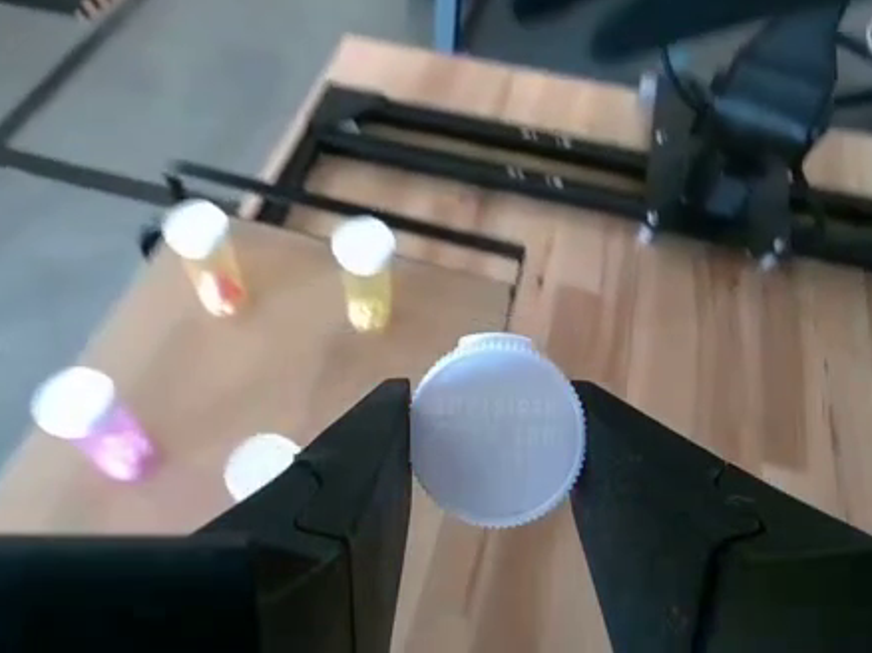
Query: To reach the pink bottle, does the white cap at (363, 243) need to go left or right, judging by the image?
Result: left
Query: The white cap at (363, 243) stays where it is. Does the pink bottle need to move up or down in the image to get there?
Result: up
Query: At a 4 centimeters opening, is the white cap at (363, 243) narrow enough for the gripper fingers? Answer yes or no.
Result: yes
